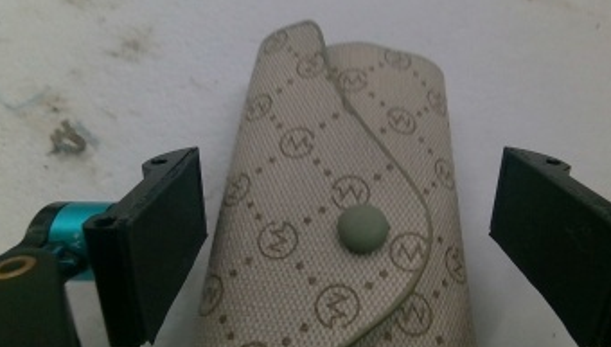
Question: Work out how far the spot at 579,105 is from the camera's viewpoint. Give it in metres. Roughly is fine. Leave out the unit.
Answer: 0.14

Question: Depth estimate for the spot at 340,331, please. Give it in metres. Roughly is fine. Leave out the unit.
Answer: 0.07

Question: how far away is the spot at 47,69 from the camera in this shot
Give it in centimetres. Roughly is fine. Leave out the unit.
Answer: 14

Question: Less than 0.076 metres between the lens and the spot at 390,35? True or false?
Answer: false

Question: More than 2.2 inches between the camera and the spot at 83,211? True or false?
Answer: true

